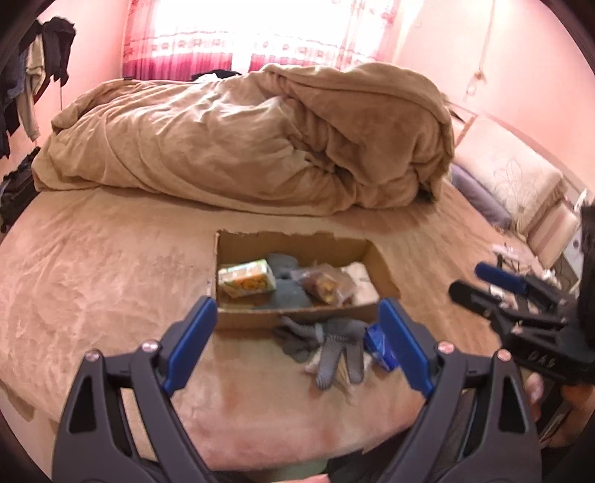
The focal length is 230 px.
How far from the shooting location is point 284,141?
0.425 metres

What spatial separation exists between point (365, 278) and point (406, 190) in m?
0.365

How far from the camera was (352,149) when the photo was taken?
45.1 centimetres

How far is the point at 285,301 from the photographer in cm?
29.1

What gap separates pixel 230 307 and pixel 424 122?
17.74 inches

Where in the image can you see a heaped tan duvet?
(260, 141)

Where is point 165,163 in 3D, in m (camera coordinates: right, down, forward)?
(-0.267, -0.158, 0.394)

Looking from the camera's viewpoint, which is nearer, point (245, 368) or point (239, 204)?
point (245, 368)

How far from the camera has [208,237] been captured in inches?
15.20

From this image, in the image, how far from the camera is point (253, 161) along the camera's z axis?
15.91 inches

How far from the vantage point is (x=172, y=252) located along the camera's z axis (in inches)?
13.41

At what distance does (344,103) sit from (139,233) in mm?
439

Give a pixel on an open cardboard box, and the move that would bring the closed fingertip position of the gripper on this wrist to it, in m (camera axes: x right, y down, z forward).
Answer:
(231,245), offset (-0.093, -0.027, 0.191)

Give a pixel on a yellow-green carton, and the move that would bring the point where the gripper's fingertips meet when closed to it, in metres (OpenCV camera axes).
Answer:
(247, 283), offset (-0.058, 0.018, 0.142)

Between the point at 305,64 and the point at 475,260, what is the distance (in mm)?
2621

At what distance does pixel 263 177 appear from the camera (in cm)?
43.1

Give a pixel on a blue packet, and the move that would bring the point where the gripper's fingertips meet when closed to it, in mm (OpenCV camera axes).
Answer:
(379, 344), offset (112, 104, 137)

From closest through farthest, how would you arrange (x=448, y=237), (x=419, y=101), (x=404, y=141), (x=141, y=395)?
(x=141, y=395), (x=419, y=101), (x=404, y=141), (x=448, y=237)

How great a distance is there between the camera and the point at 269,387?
234 millimetres

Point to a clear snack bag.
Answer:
[327,286]

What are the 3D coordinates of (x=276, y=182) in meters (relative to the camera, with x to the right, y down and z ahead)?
(-0.038, -0.116, 0.444)

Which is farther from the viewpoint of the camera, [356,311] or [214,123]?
[214,123]
